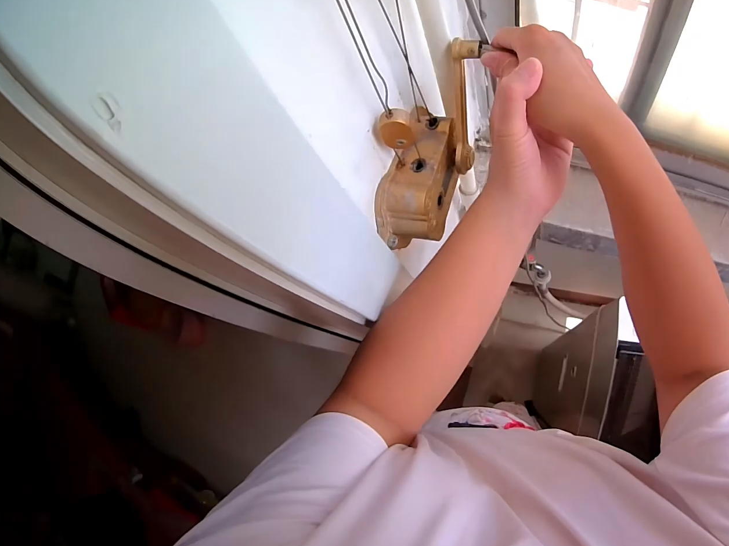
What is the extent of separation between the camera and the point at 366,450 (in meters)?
0.24

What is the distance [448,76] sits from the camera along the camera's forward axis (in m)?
0.27

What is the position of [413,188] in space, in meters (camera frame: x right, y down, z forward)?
(0.037, -0.066, 0.270)

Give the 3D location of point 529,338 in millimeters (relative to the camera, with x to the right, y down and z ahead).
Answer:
(623, 264, 1251)

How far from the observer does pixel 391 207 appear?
0.28 metres

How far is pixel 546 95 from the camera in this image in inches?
7.28

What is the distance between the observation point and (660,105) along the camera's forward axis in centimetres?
36.0

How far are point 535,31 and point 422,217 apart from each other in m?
0.17

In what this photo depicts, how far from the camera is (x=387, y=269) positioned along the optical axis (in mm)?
296

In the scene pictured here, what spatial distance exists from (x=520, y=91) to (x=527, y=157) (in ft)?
0.15

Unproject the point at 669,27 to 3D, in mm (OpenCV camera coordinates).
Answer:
(325, -285, 216)

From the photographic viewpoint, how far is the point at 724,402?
0.431 ft

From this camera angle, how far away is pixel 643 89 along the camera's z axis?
0.32 m

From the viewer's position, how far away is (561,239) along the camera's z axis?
53.7 cm
